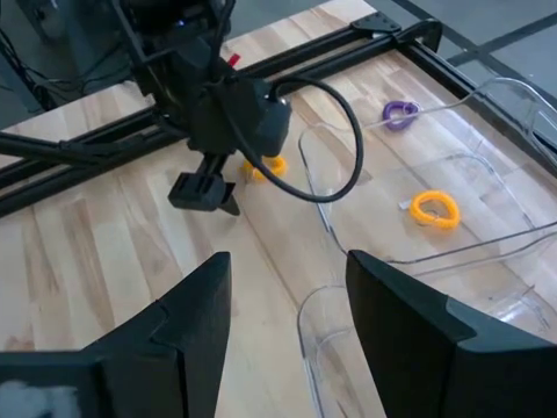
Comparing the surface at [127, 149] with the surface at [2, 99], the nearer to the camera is the surface at [127, 149].
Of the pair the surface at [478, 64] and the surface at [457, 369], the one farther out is the surface at [478, 64].
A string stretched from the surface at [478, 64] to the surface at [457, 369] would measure 220 cm.
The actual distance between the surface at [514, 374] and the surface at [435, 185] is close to 46 cm.
